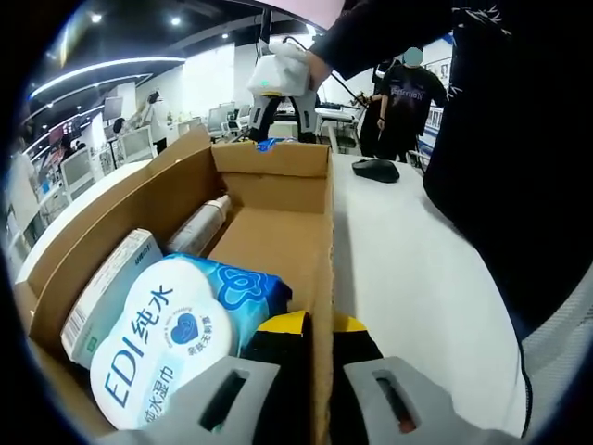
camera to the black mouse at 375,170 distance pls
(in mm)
Roughly 354 mm.
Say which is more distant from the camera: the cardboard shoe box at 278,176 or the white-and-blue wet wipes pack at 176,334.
Probably the cardboard shoe box.
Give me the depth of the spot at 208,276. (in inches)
About 3.9 in from the camera.
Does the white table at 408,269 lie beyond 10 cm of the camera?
yes
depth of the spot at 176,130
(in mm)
Estimated at 2880 mm.
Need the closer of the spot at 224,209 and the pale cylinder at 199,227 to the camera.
It looks like the pale cylinder at 199,227 is nearer.
